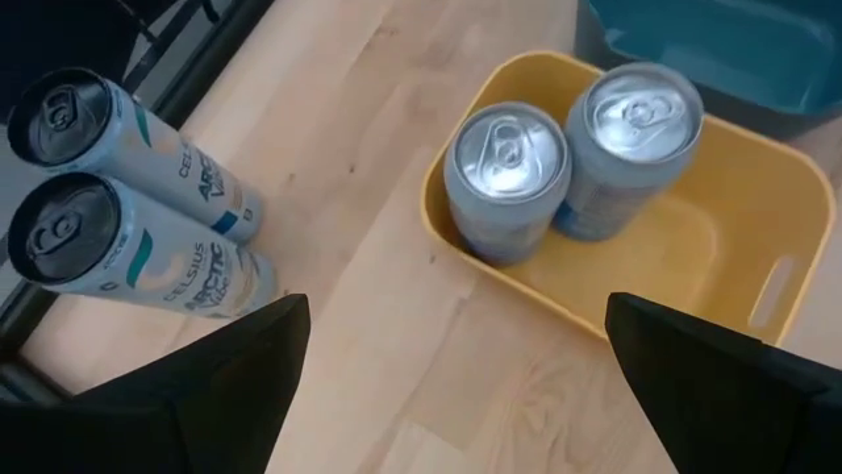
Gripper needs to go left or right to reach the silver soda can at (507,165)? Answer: Right
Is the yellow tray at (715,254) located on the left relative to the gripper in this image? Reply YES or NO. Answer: NO
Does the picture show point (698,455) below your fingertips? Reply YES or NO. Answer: YES
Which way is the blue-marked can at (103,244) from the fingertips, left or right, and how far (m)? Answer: Left: 0.153 m
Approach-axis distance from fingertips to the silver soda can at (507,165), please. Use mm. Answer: Approximately 109 mm
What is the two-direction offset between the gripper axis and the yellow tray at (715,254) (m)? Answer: Right: 0.196 m, down: 0.056 m
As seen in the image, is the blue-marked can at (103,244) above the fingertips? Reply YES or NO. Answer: YES
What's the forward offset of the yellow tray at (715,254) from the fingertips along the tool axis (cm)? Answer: Approximately 18.4 cm
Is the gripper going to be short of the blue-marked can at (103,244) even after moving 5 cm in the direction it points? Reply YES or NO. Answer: YES
